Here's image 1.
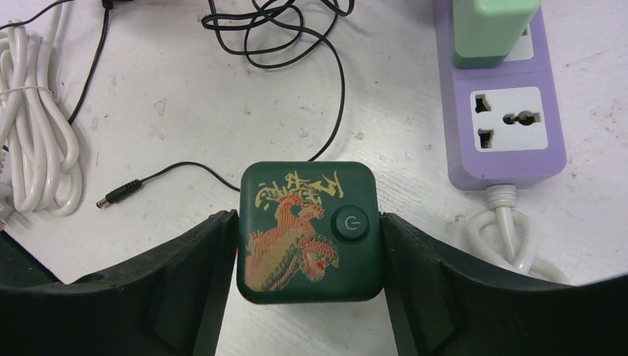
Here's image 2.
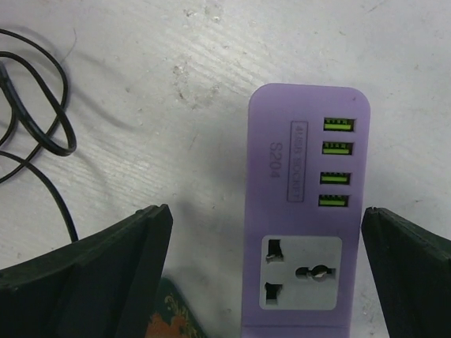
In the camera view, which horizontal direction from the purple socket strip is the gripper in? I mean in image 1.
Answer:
left
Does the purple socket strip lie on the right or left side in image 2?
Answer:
right
